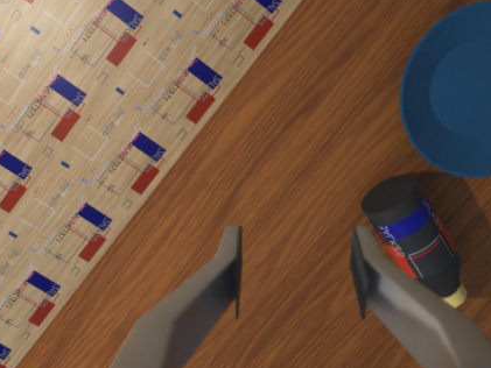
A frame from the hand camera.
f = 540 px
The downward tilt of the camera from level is 71 degrees.
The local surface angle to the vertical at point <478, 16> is 57 degrees.
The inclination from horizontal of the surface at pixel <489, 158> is 33 degrees.
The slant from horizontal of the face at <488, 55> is 0 degrees.
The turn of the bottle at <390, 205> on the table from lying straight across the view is 57 degrees.
